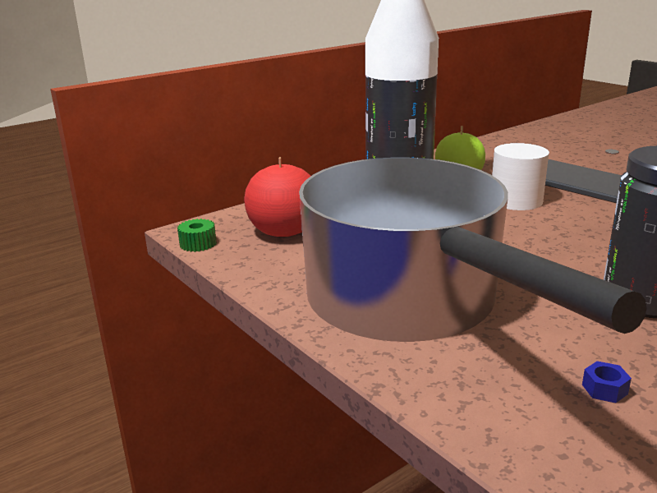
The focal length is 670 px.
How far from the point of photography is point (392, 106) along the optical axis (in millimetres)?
687

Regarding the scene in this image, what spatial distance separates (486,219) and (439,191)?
0.14 m

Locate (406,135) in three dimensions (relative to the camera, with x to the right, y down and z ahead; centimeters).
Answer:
(8.2, -11.7, 69.9)

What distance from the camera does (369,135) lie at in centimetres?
72.0

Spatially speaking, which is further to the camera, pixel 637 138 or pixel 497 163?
pixel 637 138

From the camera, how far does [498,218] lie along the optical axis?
1.659ft

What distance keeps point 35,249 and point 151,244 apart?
7.264 ft

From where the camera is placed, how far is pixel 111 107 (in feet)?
2.81

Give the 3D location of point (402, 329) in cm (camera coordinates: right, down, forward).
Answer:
(5.6, 6.4, 51.0)

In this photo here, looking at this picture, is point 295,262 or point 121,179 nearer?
point 295,262

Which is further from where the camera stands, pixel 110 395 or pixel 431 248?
pixel 110 395

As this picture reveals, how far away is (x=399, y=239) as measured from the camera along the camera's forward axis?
1.561 ft

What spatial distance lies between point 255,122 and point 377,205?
0.42 metres

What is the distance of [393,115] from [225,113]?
35.0 cm

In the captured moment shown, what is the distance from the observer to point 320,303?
21.38 inches

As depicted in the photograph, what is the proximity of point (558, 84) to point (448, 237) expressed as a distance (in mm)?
1103

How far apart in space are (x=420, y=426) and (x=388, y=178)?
0.27 m

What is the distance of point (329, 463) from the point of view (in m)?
1.38

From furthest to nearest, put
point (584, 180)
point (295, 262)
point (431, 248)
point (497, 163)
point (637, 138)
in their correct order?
point (637, 138) > point (584, 180) > point (497, 163) > point (295, 262) > point (431, 248)

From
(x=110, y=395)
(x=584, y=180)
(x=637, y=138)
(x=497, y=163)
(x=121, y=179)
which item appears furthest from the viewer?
(x=110, y=395)

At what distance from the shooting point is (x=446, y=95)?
1232 millimetres

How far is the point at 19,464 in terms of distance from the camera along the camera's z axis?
1589 mm

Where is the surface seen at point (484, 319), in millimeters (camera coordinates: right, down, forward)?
(127, 59, 542)
